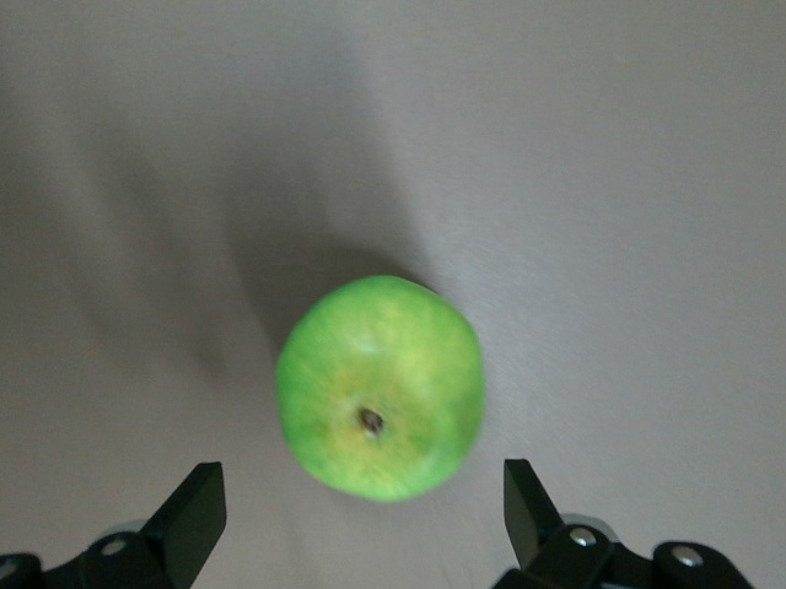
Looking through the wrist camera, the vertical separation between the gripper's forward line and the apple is 4.0 centimeters up.
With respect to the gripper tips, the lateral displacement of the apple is 0.6 centimeters to the right.
